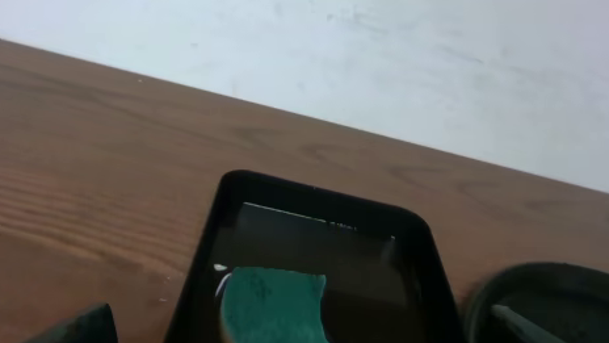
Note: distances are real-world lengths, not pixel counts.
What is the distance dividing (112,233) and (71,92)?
24.9 cm

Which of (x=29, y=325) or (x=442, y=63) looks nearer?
(x=29, y=325)

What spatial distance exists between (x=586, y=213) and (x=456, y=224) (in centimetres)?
25.4

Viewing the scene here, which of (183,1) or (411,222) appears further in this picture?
(183,1)

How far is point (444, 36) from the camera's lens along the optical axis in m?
0.556

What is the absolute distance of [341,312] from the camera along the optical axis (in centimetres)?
31.5

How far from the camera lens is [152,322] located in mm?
273

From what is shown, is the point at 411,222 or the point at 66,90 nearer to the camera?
the point at 411,222

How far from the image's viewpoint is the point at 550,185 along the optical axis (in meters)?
0.640

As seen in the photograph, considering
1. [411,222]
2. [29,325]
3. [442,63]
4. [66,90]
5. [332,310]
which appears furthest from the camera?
[442,63]

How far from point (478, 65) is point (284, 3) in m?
0.272

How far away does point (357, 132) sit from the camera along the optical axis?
2.010 feet

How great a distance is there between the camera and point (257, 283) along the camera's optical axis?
282 mm

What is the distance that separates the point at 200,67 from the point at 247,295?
0.384 meters

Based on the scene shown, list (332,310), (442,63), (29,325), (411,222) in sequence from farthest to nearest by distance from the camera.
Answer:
(442,63) → (411,222) → (332,310) → (29,325)

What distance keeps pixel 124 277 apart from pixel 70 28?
396 mm

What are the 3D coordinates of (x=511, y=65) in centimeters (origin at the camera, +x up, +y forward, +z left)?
(14.4, 57.9, -27.9)

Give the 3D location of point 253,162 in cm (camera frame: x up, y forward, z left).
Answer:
(1.0, 47.0, 5.6)

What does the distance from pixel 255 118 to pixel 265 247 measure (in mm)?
247

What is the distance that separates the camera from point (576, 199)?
62.9 cm

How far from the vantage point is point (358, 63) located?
571 mm

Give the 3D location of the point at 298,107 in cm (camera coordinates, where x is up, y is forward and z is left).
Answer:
(9.0, 60.2, 0.9)

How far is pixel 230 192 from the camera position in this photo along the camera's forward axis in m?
0.364
